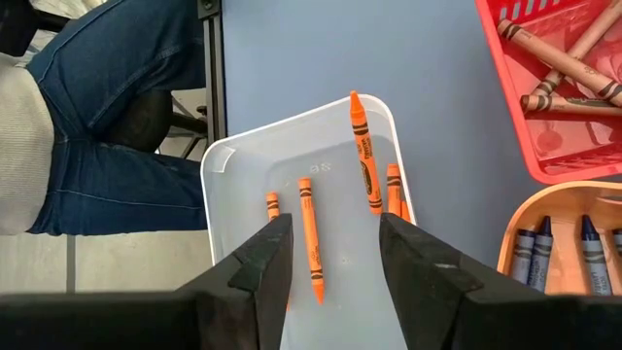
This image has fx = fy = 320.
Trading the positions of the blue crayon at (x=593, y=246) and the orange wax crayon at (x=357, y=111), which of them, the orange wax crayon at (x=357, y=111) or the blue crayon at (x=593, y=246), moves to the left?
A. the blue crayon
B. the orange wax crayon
A. the blue crayon
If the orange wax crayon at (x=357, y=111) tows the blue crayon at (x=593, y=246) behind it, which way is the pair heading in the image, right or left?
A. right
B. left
B. left
